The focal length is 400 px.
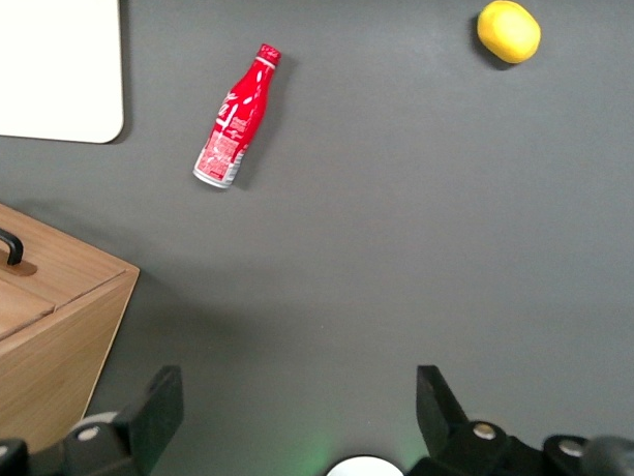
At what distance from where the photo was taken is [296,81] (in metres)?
0.529

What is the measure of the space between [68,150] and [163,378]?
551 millimetres

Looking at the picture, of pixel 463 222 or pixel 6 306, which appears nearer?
pixel 6 306

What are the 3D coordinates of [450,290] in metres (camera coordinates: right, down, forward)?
(0.196, 0.077, 0.583)

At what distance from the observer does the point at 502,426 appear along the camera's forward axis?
63.1cm

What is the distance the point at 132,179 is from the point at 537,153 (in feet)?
1.846

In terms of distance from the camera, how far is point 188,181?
56.3 cm

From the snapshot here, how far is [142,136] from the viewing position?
55.2 cm

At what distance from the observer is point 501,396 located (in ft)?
2.032

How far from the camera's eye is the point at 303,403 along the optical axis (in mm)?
635

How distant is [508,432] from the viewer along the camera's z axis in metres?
0.633

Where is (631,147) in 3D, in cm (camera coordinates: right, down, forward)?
(42.4, -12.2, 52.9)

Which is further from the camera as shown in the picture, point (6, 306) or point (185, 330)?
point (185, 330)

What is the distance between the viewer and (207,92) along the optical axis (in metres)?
0.536

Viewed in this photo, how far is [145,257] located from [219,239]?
11.7 centimetres

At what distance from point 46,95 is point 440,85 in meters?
0.534

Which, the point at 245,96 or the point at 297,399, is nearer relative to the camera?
the point at 245,96

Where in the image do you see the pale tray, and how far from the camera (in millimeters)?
(47,60), 534 millimeters
